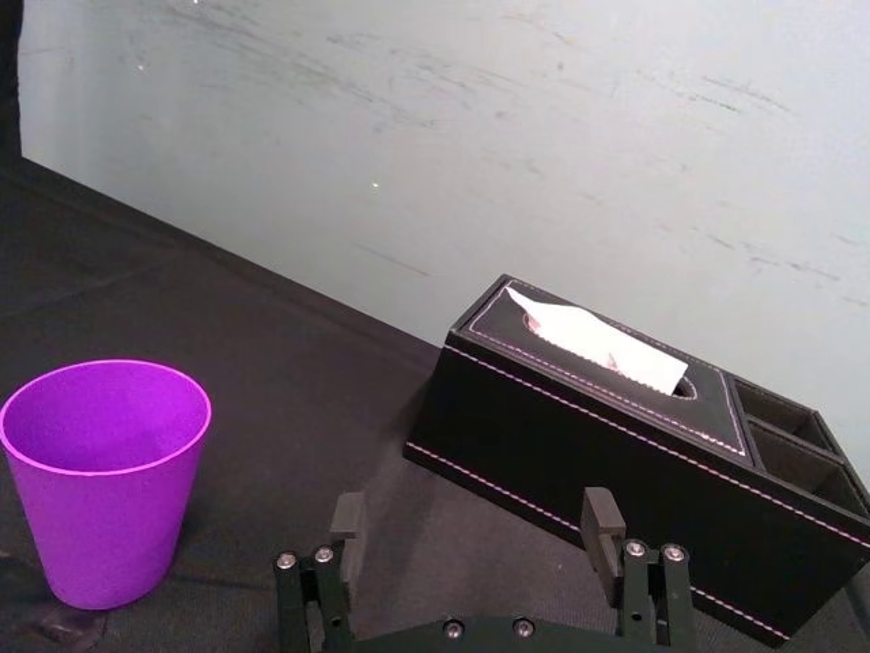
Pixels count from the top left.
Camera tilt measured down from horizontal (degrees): 26 degrees
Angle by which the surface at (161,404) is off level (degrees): 86 degrees
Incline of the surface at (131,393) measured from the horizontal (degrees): 84 degrees
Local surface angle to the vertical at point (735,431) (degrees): 89 degrees
